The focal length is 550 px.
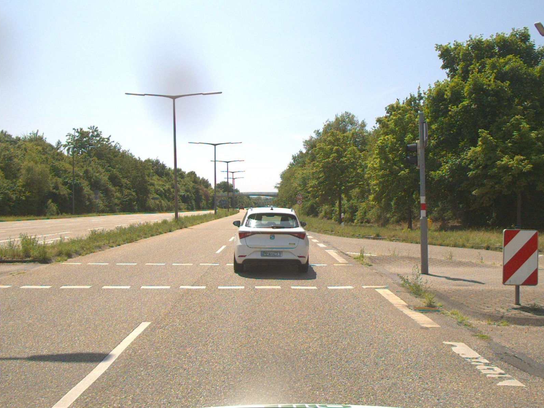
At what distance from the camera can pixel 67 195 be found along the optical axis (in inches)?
2711

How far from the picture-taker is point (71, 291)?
9.50 m

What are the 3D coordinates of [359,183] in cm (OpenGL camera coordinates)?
(681, 151, -4257)

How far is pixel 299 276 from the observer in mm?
11918

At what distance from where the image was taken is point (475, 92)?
29694 mm

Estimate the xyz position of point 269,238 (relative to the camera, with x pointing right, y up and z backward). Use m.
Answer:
(-0.05, -0.68, -11.50)

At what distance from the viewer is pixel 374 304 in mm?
8458

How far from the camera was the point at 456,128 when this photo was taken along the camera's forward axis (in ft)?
104

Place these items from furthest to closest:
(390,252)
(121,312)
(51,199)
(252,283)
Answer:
1. (51,199)
2. (390,252)
3. (252,283)
4. (121,312)

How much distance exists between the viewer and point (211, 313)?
778cm

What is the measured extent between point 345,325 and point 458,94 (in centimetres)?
2707

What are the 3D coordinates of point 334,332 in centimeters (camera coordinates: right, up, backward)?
(75, -148, -665)

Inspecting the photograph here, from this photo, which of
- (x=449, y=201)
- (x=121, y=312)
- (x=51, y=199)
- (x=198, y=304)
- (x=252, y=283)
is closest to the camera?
(x=121, y=312)

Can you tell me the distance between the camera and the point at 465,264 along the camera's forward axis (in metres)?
14.0

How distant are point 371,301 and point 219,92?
1264 inches

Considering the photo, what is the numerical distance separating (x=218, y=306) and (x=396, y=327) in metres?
2.73

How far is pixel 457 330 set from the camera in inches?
264

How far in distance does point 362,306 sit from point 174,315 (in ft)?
9.23

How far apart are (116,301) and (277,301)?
8.33 feet

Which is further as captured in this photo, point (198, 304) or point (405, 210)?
point (405, 210)

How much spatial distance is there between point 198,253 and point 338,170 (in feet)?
81.5

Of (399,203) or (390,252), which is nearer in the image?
(390,252)

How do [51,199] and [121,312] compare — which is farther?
[51,199]
